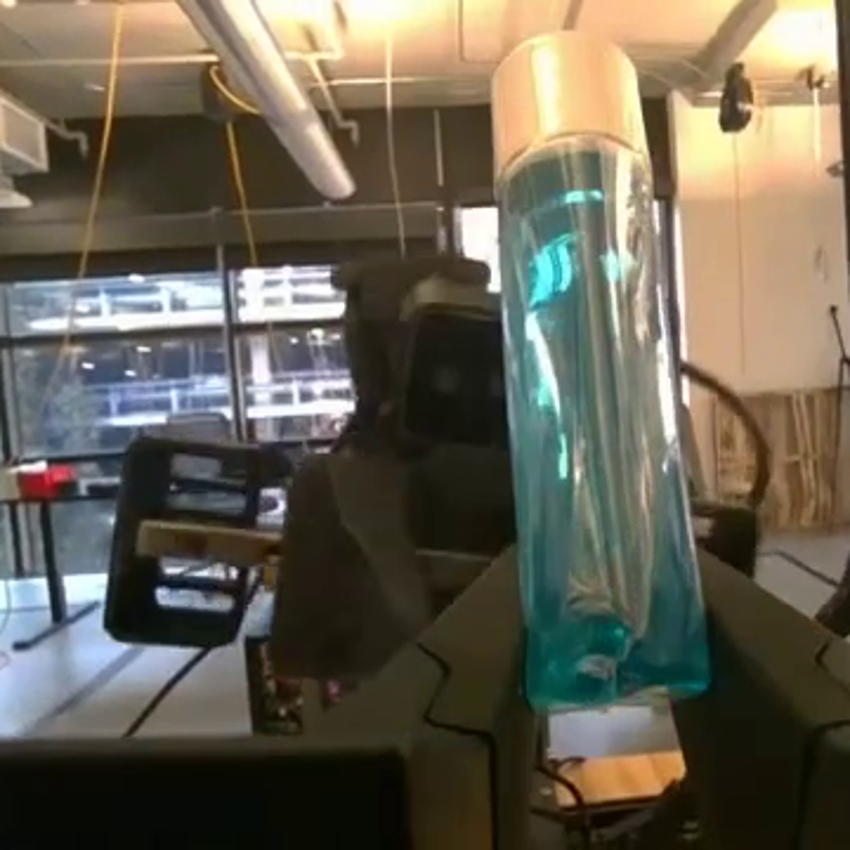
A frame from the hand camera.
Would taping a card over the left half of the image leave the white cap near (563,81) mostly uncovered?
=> yes
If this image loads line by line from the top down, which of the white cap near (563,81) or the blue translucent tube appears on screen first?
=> the white cap
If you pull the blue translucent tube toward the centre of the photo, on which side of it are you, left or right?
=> left
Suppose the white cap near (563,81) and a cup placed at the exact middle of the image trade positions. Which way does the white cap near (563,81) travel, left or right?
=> left
